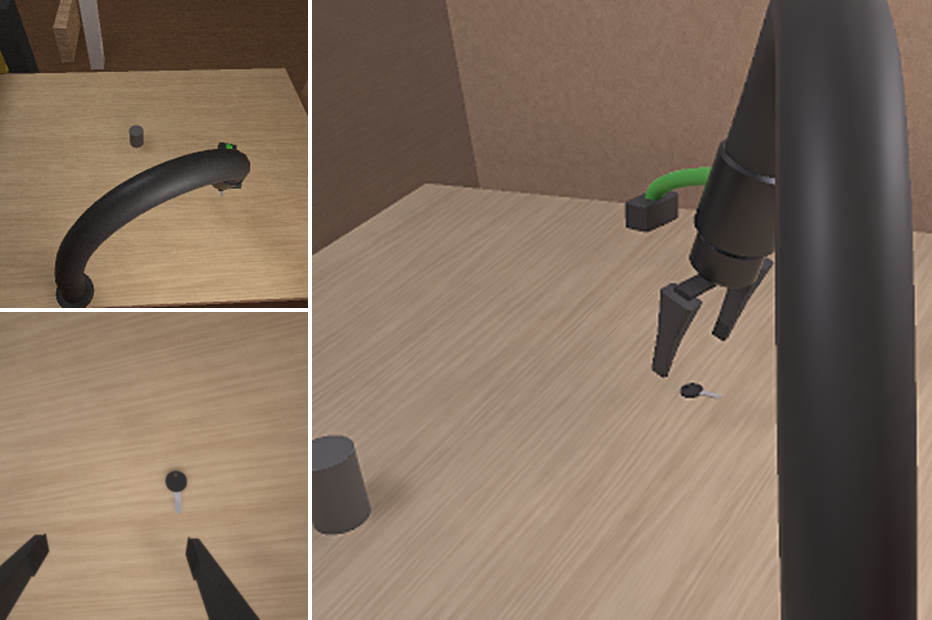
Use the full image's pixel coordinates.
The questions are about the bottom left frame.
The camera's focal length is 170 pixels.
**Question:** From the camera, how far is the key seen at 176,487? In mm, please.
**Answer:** 165

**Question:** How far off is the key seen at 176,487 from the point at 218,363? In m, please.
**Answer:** 0.125

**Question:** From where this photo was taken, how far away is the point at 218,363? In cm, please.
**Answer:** 17.1

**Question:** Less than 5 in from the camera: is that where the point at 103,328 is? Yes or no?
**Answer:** No.

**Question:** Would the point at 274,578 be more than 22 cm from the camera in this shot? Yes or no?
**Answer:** No.

